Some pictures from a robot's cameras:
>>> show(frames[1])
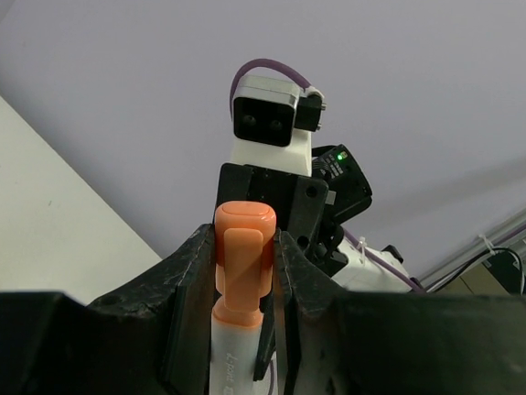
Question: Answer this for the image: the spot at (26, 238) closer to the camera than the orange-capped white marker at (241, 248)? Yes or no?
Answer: no

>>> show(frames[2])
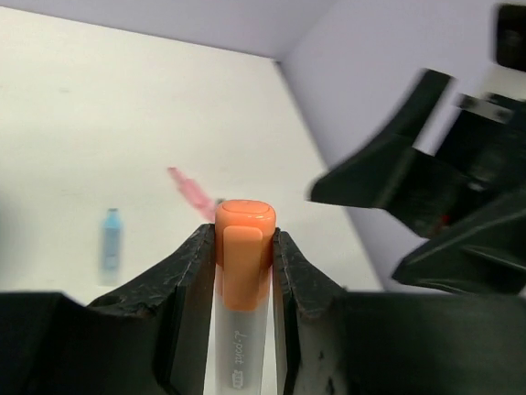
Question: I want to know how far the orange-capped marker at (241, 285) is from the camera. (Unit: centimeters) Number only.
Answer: 14.0

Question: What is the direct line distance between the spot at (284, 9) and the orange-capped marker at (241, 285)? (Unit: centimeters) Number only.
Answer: 78.3

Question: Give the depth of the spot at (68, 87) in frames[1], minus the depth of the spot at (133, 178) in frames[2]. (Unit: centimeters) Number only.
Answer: 22.7

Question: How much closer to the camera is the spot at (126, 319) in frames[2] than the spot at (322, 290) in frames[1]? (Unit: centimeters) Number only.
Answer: 3.4

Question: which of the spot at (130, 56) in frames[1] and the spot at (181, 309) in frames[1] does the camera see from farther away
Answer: spot at (130, 56) in frames[1]

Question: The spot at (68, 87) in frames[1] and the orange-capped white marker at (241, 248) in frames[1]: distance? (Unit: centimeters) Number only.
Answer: 78.8

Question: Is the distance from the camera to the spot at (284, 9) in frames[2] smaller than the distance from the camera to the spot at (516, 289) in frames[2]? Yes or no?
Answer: no

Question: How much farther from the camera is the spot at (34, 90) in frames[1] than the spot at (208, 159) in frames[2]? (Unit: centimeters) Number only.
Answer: 12.5

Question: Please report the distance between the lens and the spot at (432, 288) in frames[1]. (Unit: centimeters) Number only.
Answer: 74.0

